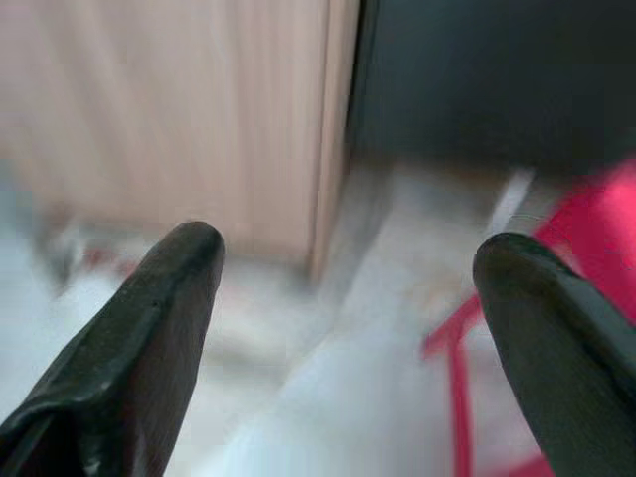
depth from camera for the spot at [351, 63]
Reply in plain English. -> 22.5in or so.
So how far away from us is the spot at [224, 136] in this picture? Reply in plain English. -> Around 21.4in.
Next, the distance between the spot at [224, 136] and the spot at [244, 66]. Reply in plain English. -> Somewhere around 4.4in.
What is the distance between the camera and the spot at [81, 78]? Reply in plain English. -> 20.3in, roughly.
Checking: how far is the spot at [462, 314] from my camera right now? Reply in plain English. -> Estimated at 23.2in.
